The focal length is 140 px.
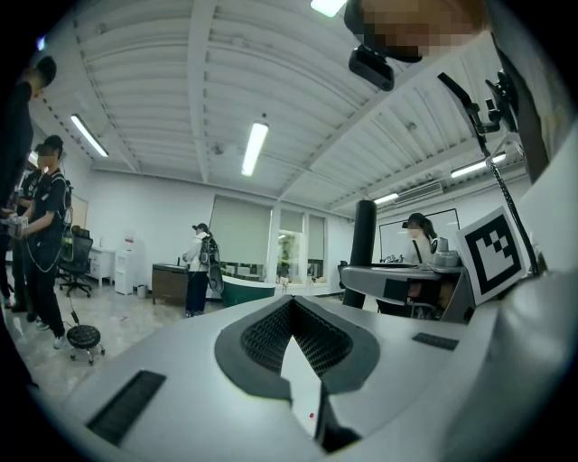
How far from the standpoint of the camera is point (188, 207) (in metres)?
2.803

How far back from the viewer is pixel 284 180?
3132 mm

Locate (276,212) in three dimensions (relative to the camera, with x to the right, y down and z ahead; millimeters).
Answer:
(-386, -488, 3766)

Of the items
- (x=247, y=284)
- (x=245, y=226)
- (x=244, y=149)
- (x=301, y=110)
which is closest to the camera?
(x=301, y=110)

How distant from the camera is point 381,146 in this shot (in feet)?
5.879

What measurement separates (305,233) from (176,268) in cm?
332.4

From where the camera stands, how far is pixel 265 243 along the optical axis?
3590 mm

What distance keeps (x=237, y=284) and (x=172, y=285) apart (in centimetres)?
126.6

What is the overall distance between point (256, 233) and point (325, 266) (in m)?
2.383

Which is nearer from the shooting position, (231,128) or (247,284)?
(231,128)

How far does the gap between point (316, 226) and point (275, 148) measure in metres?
2.844

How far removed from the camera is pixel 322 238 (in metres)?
4.441

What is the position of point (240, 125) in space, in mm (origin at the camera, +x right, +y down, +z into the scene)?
(-726, -1517, 1638)

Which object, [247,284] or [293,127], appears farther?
[247,284]

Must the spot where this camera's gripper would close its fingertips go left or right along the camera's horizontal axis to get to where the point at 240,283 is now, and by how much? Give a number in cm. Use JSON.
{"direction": "left", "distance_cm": 96.8}

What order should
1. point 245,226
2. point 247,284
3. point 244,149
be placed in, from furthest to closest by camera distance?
point 245,226 > point 247,284 > point 244,149

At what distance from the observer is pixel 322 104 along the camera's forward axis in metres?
1.289

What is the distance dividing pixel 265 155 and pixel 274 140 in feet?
0.916

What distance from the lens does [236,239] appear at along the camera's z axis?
326.9 cm

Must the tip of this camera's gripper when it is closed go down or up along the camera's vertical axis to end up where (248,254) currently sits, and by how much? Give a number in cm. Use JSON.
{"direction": "down", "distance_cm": 56.0}

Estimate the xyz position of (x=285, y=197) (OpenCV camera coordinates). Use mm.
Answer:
(-133, -909, 3707)

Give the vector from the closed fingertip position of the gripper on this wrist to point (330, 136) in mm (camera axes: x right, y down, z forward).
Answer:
(597, -1459, 1666)

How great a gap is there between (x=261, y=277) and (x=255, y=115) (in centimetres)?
339.8

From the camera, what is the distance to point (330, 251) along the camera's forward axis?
4343 mm

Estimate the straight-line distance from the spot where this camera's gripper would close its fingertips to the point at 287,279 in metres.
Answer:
3.671

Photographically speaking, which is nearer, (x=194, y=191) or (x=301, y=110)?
(x=301, y=110)

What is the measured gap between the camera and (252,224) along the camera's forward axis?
3.510 metres
